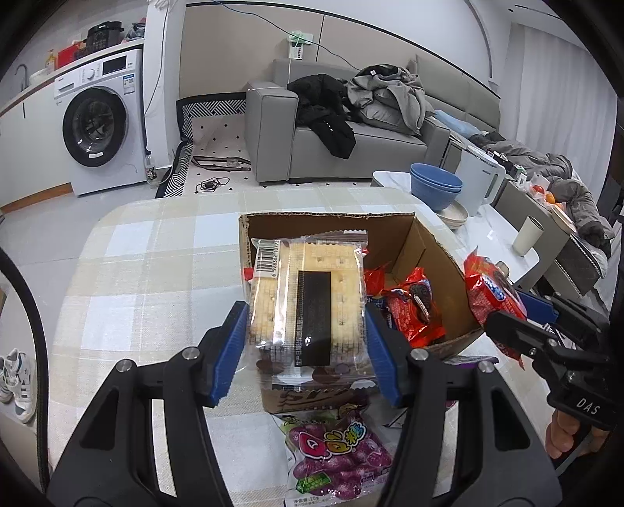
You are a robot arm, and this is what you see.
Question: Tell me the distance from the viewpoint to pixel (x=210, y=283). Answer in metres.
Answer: 0.328 m

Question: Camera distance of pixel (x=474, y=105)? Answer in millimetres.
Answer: 2548 mm

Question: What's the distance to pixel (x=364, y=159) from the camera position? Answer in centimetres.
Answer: 163.5 cm

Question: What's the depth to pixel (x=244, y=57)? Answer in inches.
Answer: 65.1 in

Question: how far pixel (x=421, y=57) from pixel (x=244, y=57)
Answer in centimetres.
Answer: 208.0 cm

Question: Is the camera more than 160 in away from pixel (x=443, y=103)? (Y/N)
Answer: N

